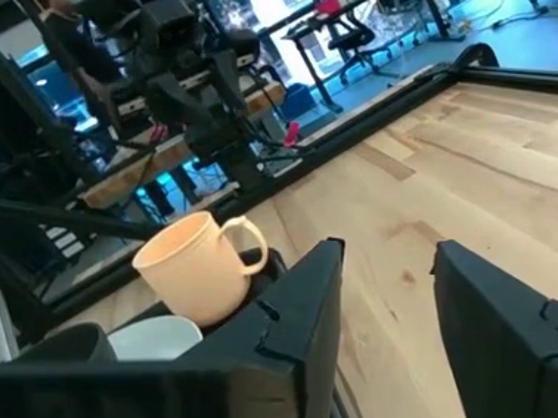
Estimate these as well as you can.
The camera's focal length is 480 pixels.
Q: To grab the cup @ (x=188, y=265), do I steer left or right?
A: left
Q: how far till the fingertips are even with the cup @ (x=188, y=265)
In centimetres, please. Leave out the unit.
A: 29.0
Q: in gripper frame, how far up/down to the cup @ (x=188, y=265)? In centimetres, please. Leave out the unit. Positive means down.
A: 16.5
